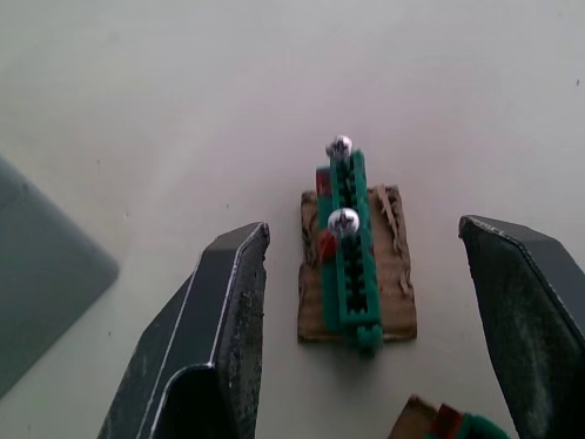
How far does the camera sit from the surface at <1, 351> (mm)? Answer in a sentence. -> The camera is separated from the surface at <1, 351> by 111 millimetres.
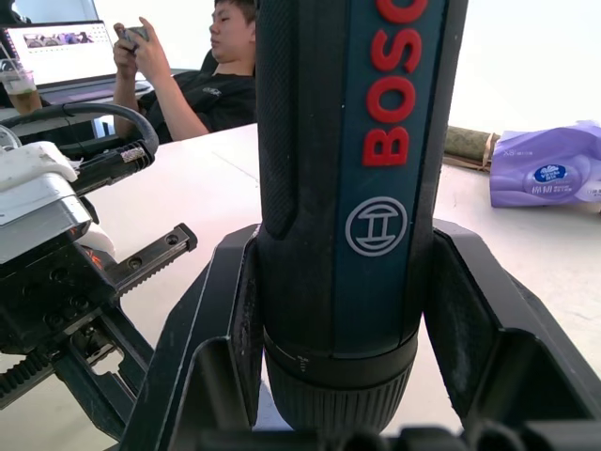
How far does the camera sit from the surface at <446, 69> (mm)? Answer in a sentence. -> The camera is separated from the surface at <446, 69> by 62 millimetres.
